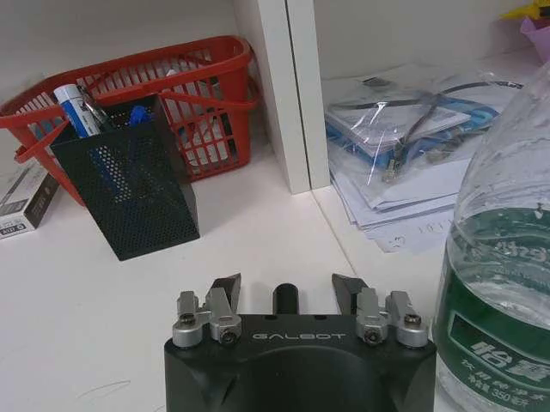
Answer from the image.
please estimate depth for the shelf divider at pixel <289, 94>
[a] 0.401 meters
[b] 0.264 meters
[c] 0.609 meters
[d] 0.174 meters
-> b
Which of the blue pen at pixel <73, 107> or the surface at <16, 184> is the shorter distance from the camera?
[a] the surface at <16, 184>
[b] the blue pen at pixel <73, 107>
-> b
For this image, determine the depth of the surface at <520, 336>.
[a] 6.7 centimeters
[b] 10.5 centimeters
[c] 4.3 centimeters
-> b
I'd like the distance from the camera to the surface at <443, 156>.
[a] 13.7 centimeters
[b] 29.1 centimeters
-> b
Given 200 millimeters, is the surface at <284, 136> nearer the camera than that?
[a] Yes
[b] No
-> b
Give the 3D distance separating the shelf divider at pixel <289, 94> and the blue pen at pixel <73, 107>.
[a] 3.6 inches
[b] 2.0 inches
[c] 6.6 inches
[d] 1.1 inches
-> c
